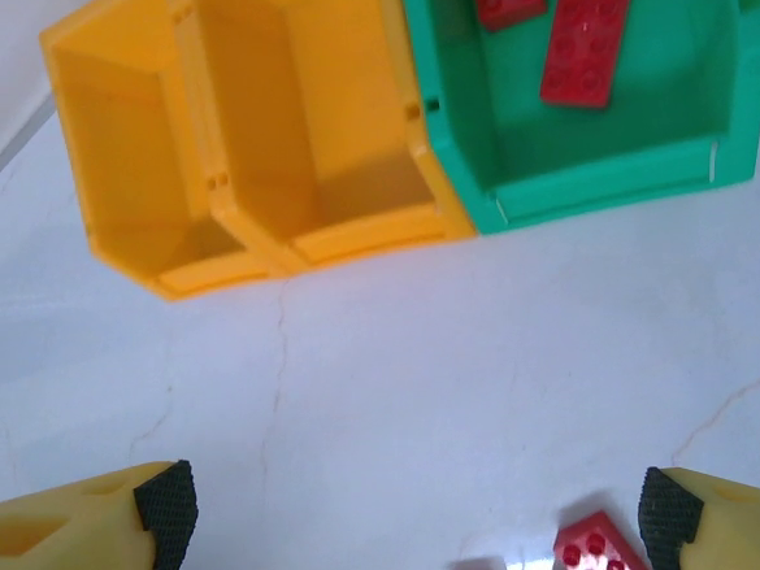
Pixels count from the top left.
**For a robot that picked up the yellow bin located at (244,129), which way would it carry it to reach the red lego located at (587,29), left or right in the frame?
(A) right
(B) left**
(A)

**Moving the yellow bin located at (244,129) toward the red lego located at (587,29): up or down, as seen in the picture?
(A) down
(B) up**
(B)

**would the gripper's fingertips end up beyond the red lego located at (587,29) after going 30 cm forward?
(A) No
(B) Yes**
(B)

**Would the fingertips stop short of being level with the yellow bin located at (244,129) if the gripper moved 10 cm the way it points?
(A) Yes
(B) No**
(A)

